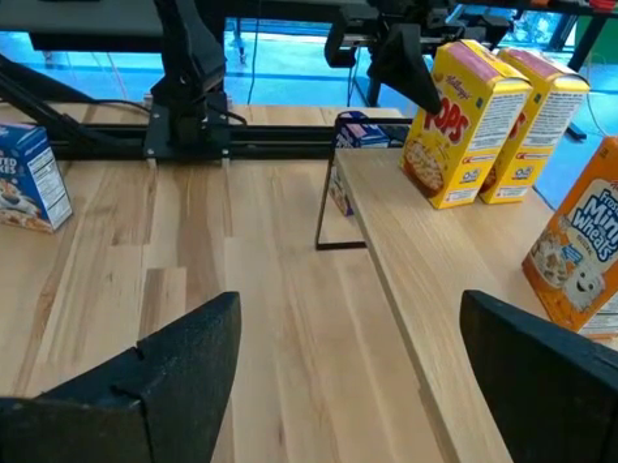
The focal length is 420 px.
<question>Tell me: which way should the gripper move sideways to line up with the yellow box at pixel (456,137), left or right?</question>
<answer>right</answer>
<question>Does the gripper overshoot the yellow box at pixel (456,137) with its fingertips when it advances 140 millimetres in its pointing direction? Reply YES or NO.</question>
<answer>NO.</answer>
